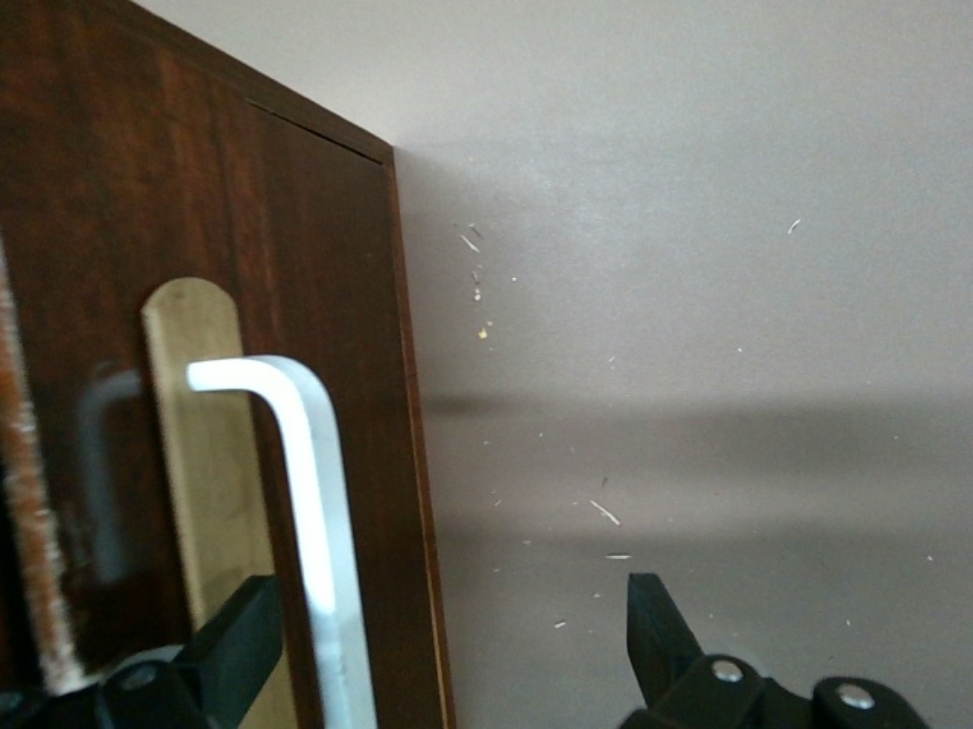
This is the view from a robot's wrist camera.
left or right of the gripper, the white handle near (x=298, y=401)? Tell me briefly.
The white handle near (x=298, y=401) lies to the gripper's left.

